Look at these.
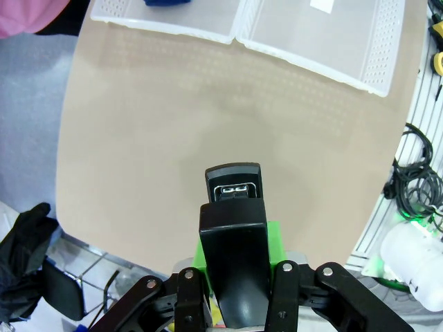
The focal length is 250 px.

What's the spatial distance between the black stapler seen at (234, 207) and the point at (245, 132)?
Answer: Approx. 28.6 centimeters
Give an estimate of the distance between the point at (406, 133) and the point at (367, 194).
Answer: Approx. 23.4 centimeters
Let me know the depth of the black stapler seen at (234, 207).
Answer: Approx. 10.6 centimeters
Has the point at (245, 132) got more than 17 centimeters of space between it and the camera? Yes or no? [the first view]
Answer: Yes
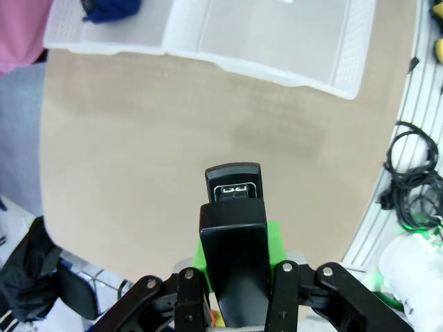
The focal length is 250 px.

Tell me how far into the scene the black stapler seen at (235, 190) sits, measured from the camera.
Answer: Approx. 13.7 centimeters
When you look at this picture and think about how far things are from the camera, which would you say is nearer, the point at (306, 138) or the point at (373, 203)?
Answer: The point at (306, 138)
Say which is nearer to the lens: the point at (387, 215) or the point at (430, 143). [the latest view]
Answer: The point at (430, 143)
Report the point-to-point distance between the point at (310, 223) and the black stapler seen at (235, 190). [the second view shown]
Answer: Approx. 26.8 centimeters
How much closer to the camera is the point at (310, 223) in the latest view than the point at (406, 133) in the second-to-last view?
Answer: 11.3 centimeters
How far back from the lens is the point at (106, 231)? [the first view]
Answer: Approx. 45.1 centimeters
